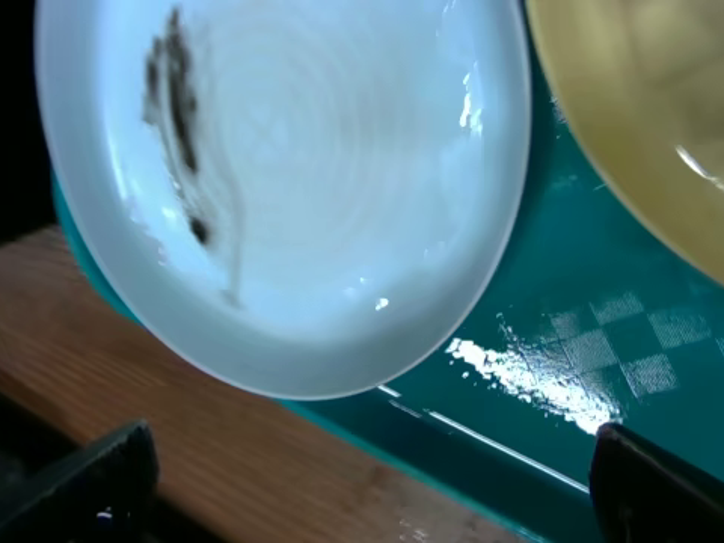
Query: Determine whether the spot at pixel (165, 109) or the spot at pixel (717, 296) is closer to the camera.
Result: The spot at pixel (717, 296).
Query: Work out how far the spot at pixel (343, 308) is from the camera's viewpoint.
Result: Roughly 18.3 centimeters.
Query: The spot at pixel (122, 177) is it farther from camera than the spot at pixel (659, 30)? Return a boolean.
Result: True
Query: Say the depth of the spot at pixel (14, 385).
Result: Roughly 32.1 centimeters.
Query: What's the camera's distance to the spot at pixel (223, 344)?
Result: Roughly 20.4 centimeters.
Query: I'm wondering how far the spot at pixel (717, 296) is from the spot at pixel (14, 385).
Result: Roughly 38.1 centimeters.
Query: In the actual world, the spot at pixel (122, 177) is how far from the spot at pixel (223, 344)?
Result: Roughly 8.5 centimeters.
